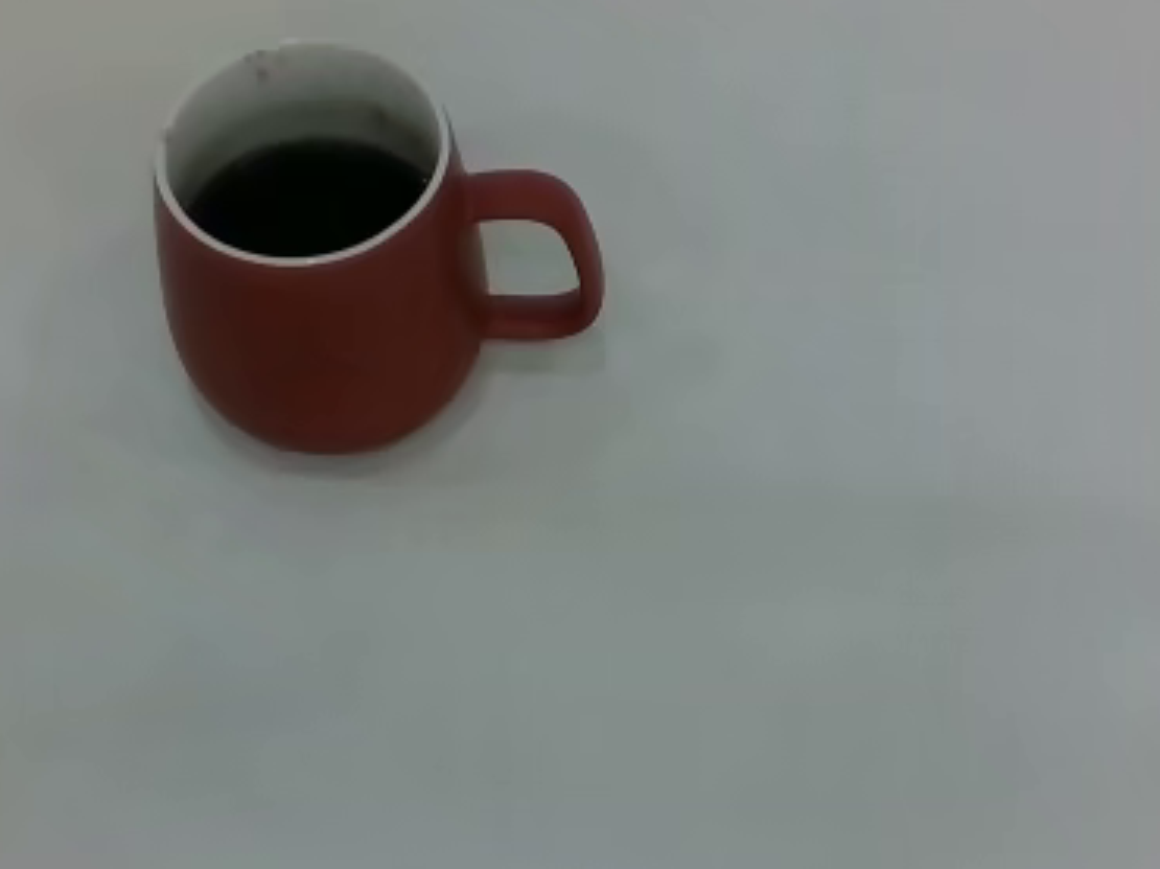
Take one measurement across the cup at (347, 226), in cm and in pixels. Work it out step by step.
True size ≈ 11.2 cm
Endpoints: (247, 58), (450, 397)
Size in the image = √((450 − 247)² + (397 − 58)²) = 395 px
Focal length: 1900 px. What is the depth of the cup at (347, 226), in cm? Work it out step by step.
Depth = focal length × true size ÷ size in the image = 1900 × 11.2 ÷ 395 = 53.9 cm
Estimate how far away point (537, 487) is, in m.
0.577
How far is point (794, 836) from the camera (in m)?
0.518
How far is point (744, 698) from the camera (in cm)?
54.0
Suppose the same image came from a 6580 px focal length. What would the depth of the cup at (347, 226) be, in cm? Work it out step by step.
Depth = focal length × true size ÷ size in the image = 6580 × 11.2 ÷ 395 = 186.6 cm
